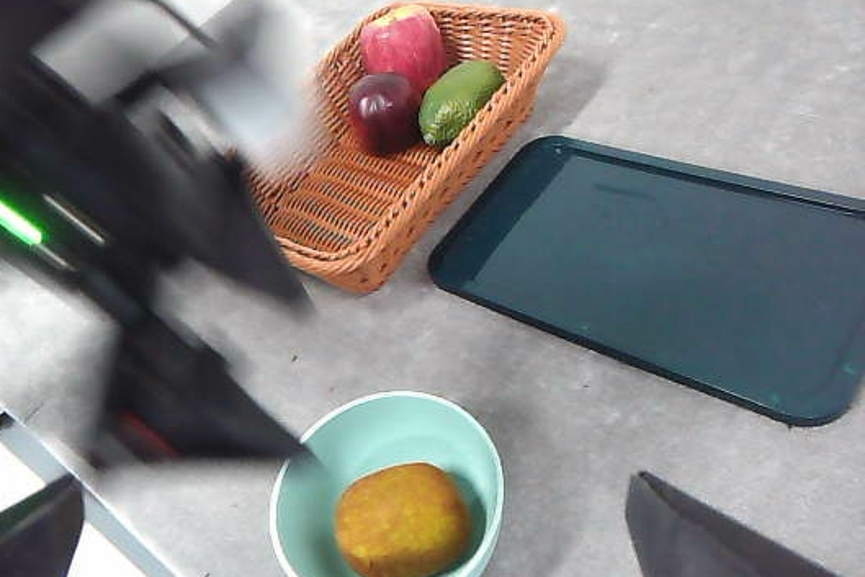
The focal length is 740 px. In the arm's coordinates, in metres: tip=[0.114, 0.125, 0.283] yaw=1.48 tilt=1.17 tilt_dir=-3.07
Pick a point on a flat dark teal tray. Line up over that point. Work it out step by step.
Flat dark teal tray: at (661, 273)
Going straight down, the gripper lands: below the picture
Gap right in the picture ~ 0.110 m
Gap up in the picture ~ 0.277 m
Picture right, in the arm's axes = (cos(yaw), sin(yaw)) = (cos(1.48), sin(1.48)) = (0.091, 0.996)
Picture up, in the arm's axes = (-sin(yaw), cos(yaw)) = (-0.996, 0.091)
Move = gap right * picture right + gap up * picture up = 0.110 * (0.091, 0.996) + 0.277 * (-0.996, 0.091) = (-0.266, 0.135) m
Target = tip + move = (0.114, 0.125) + (-0.266, 0.135) = (-0.152, 0.260) m
Length of the move = sqrt((-0.266)**2 + 0.135**2) = 0.298 m
Already lined up (within 0.02 m)? 0.298 >= 0.02, so no
